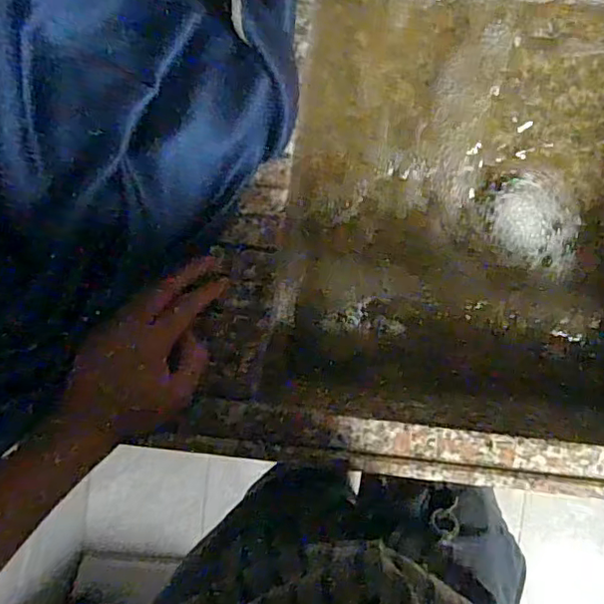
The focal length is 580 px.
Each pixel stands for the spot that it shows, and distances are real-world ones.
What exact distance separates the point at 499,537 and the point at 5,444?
0.458m

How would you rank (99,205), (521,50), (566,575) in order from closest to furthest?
(99,205) < (521,50) < (566,575)

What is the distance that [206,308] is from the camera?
0.550 m

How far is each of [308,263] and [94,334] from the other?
23.1 cm

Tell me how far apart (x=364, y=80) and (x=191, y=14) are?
19.9cm

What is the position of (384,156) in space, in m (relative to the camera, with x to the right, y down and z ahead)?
(0.097, -0.163, 0.642)

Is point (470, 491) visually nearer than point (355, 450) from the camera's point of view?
No

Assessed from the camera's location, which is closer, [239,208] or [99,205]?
[99,205]

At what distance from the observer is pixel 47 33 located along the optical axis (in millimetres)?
494

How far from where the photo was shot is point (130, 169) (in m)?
0.493

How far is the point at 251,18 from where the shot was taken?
0.501 meters

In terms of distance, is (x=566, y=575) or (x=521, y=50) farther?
(x=566, y=575)

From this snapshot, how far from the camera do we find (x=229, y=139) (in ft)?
1.723

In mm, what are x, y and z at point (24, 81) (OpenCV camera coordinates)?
(-197, -165, 475)

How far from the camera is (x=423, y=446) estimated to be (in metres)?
0.511

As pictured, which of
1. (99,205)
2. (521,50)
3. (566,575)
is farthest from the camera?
(566,575)

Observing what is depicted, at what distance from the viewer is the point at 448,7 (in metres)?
0.616

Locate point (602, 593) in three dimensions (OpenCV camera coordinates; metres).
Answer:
(0.750, 0.726, 1.357)

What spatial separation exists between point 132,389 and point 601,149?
55.7cm

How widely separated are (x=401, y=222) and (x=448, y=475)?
0.280 meters

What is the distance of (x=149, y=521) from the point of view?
1450mm

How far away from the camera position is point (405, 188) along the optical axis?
63.9cm

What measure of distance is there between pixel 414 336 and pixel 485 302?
90mm
